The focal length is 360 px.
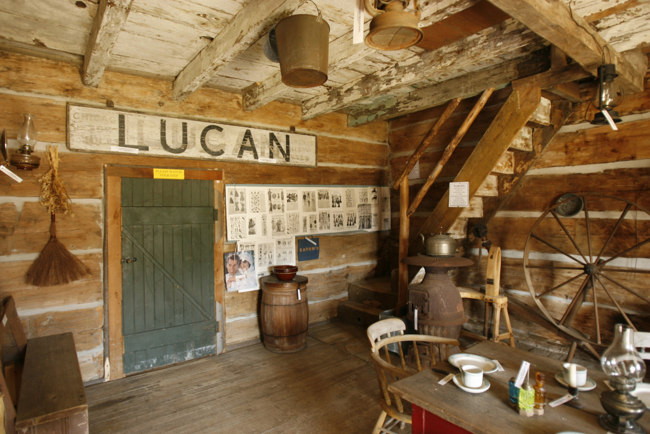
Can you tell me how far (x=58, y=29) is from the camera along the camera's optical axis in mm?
2451

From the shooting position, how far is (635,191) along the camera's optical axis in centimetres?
305

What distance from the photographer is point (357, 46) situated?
8.06 ft

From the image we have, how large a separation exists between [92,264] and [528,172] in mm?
4248

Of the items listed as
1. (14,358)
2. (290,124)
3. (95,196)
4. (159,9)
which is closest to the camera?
(159,9)

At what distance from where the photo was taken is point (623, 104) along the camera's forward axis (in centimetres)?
311

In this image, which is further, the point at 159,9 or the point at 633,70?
the point at 633,70

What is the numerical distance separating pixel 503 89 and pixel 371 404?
328cm

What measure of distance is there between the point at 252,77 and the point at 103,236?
1.96m

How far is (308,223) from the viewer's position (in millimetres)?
4383

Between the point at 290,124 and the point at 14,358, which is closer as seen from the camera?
the point at 14,358

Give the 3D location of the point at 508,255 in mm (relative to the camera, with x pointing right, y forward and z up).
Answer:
(1985, 3889, -417)

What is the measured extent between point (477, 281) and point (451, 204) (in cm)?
122

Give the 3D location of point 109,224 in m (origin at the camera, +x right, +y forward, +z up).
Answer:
(-1.90, 3.16, -0.07)

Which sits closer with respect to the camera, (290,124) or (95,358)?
(95,358)

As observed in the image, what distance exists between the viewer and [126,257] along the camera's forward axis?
3252 millimetres

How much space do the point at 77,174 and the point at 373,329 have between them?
108 inches

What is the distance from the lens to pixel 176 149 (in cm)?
348

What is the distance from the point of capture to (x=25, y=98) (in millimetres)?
2840

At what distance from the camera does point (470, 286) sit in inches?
166

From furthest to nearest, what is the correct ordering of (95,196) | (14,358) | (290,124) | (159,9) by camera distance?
1. (290,124)
2. (95,196)
3. (14,358)
4. (159,9)

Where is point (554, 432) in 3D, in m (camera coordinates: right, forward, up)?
(0.78, 1.23, -0.74)

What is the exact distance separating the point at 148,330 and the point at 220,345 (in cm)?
74
